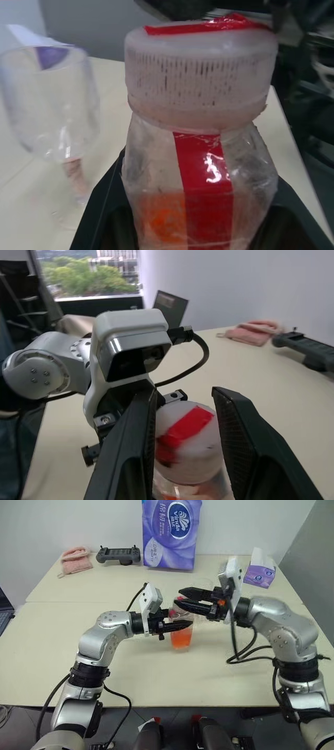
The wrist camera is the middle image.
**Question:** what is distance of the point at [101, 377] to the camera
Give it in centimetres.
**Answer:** It's 14.0 cm away.

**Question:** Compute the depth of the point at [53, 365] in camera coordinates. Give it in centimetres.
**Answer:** That's 21.1 cm.

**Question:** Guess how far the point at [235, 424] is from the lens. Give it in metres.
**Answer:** The point at [235, 424] sits about 0.072 m away.

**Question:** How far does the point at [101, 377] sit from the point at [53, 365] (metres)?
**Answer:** It's about 0.102 m.

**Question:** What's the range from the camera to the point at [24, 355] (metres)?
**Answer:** 0.211 m.

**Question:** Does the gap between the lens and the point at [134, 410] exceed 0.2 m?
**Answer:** No.

